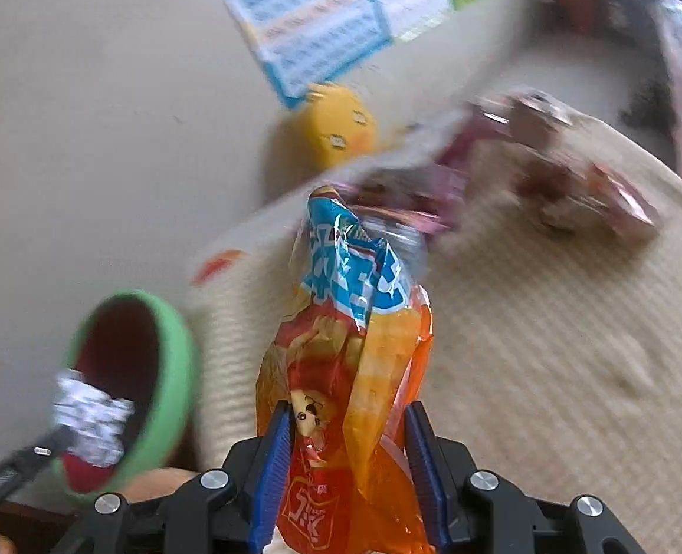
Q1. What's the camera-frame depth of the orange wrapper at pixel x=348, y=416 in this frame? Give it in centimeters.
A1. 10.1 cm

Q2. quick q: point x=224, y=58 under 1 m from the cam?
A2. yes

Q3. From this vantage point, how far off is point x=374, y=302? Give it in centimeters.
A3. 11.3 cm

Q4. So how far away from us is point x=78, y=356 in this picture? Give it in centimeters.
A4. 37.1 cm

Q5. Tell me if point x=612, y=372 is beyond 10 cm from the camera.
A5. yes

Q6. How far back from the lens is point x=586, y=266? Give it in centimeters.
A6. 24.6 cm

